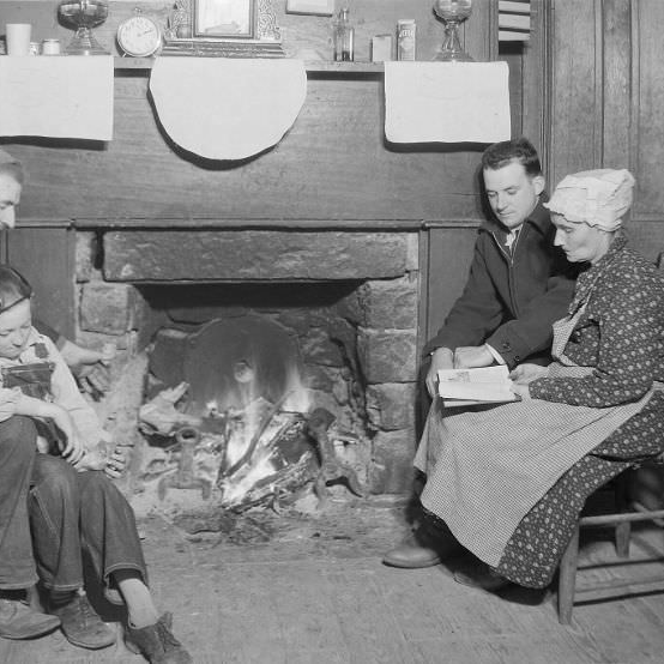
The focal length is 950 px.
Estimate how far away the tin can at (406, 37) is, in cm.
339.1
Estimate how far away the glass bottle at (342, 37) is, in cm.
337.9
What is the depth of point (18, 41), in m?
3.246
